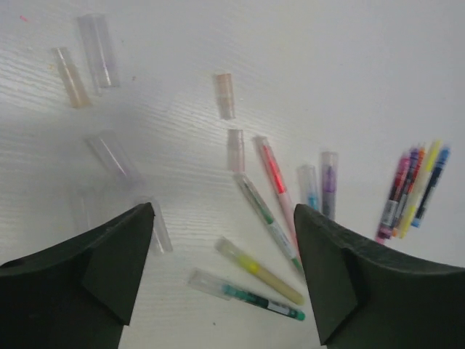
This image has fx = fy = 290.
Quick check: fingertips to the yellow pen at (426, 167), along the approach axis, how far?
Approximately 15.8 centimeters
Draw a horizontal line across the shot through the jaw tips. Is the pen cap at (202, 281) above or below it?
Below
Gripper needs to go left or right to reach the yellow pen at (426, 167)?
Right
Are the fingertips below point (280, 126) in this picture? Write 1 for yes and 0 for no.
1
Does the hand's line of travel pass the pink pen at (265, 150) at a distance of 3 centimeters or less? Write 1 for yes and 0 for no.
0
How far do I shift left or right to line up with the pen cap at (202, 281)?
Left 2.1 centimeters
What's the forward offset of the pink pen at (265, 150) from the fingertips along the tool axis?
Approximately 8.7 centimeters
